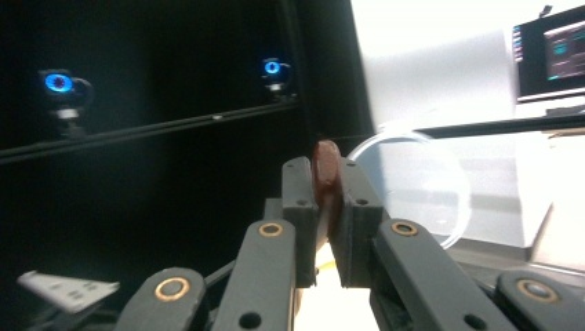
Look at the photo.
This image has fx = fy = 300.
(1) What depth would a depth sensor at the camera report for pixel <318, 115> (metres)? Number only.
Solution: 1.64
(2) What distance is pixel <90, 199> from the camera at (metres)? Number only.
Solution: 1.02
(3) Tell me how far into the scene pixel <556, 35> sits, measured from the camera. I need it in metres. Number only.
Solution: 1.24
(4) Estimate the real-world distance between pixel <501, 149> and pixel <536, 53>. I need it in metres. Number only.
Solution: 0.45
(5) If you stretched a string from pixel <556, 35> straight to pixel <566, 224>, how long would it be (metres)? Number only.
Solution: 1.19
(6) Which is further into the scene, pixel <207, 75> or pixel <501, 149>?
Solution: pixel <501, 149>
